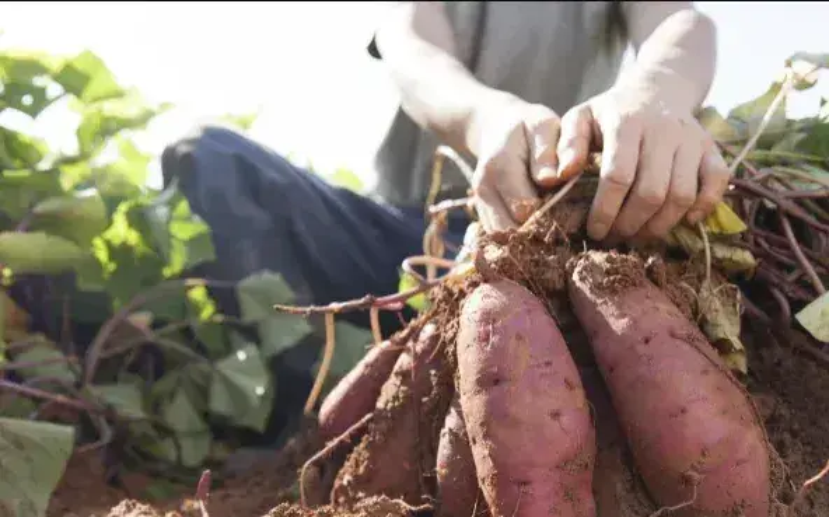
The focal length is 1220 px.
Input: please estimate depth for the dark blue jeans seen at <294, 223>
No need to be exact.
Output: about 49 inches
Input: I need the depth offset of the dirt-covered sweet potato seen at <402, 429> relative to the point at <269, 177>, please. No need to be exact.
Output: about -19 inches
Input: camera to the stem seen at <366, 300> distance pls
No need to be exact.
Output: about 30 inches
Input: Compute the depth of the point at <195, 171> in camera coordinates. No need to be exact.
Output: about 48 inches
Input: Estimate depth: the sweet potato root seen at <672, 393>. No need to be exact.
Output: about 27 inches
